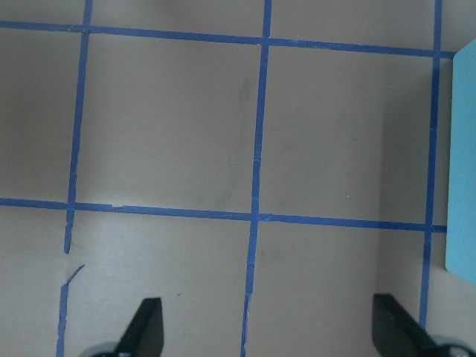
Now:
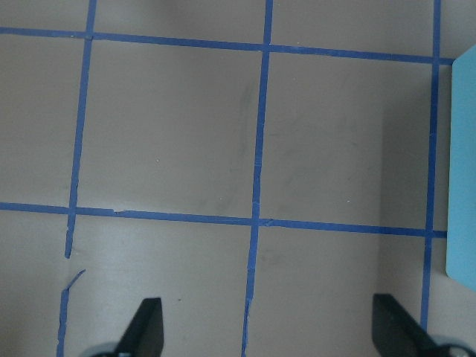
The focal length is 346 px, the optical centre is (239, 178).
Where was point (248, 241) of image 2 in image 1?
[248, 236]
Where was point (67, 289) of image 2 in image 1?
[66, 285]
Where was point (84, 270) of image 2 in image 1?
[83, 265]
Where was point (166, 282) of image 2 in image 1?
[166, 278]
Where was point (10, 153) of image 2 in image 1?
[8, 148]
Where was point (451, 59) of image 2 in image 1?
[452, 53]
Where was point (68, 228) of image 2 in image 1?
[66, 224]
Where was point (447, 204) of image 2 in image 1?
[447, 198]
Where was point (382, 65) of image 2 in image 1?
[382, 59]
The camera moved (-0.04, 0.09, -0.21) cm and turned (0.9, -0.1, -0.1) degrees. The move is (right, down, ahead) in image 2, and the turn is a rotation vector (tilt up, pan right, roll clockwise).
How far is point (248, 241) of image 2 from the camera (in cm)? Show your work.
In image 1: (248, 236)
Lens distortion: small
Corrected for the turn = (248, 236) rotated by (-0.9, 0.1, 0.1) degrees = (249, 242)
Shift in x = 249 − 248 = 1 px, too small to triangulate
Estimated depth ≈ 46.7 cm
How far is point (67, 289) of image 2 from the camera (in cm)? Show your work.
In image 1: (66, 285)
Lens distortion: small
Corrected for the turn = (66, 285) rotated by (-0.9, 0.1, 0.1) degrees = (66, 291)
Shift in y = 291 − 289 = 2 px, too small to triangulate
Estimated depth ≈ 46.2 cm
